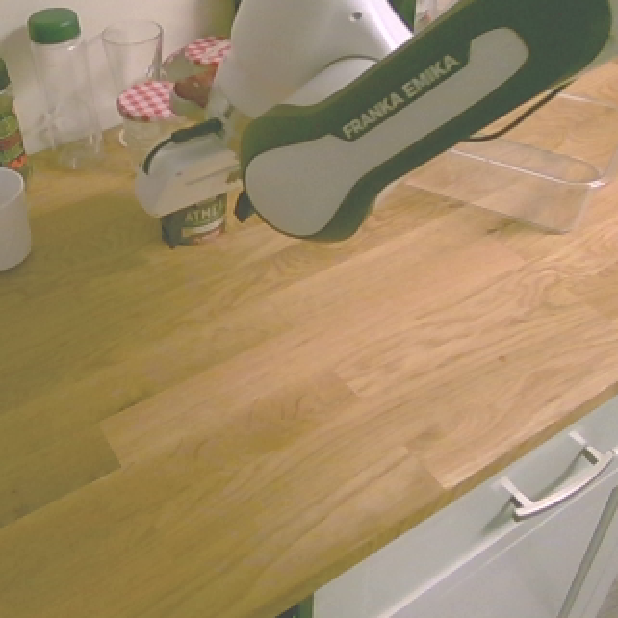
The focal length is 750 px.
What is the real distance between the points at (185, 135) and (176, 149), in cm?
1.5
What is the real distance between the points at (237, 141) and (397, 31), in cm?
16.0
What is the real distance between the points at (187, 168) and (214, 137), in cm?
3.8
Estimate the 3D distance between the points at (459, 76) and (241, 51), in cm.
21.0
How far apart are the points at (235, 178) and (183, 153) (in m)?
0.09
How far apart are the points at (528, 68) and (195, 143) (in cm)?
30.9
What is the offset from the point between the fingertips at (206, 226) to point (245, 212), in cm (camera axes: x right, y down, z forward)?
4.1, -1.4, 0.3
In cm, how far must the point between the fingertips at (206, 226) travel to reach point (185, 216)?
8.0
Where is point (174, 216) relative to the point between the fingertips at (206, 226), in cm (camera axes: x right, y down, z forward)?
-3.1, -1.1, -7.7
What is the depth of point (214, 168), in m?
0.66
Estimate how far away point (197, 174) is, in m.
0.65
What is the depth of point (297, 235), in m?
0.50
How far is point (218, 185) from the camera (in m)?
0.69
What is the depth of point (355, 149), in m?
0.44
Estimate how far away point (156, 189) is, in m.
0.64
